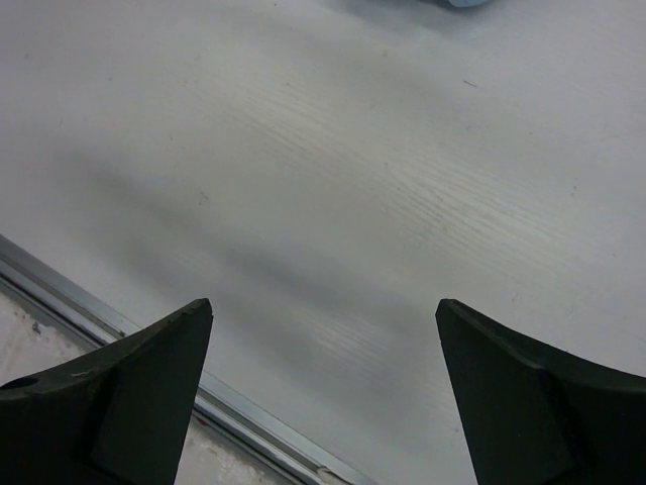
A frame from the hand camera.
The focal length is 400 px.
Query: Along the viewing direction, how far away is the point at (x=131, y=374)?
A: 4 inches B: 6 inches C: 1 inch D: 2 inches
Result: A
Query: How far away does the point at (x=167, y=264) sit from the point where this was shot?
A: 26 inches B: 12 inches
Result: B
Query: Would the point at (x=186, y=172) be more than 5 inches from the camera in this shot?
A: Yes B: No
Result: A
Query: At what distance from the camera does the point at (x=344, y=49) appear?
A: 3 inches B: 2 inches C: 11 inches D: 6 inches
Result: C
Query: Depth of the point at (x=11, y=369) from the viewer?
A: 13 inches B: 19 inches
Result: A
